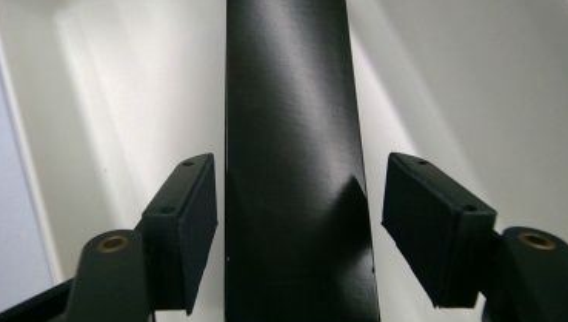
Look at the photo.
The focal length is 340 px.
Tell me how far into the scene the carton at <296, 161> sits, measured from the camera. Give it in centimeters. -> ~9.4 cm
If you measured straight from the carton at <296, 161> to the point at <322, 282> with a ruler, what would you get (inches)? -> ~1.3 in
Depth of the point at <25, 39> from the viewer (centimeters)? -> ~14.8 cm
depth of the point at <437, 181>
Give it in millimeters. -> ~81 mm
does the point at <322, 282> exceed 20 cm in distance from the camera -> no
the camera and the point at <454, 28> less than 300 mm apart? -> yes
